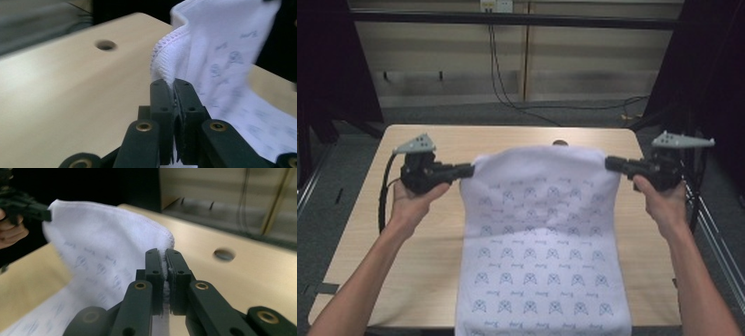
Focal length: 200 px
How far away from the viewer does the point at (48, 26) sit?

175.7 cm

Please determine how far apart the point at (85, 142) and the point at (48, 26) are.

178.4 cm

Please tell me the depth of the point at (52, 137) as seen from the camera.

27.5 cm

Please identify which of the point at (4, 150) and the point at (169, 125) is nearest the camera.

the point at (169, 125)

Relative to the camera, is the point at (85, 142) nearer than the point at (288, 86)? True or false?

true

